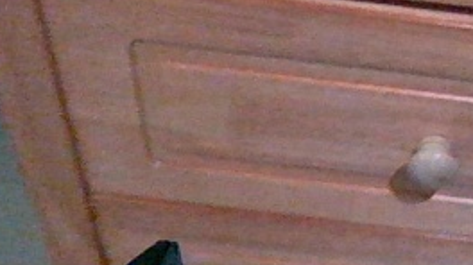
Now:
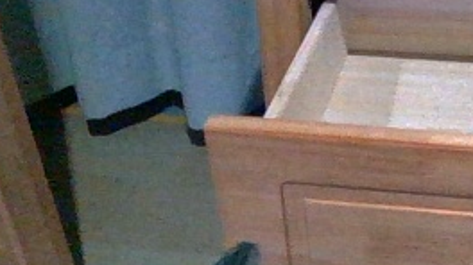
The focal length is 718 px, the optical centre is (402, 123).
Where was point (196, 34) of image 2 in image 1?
out of view
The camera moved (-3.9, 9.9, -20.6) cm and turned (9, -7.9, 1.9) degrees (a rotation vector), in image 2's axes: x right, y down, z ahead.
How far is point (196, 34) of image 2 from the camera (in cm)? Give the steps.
In image 1: out of view, so can't triangulate
Depth ~ 94.0 cm
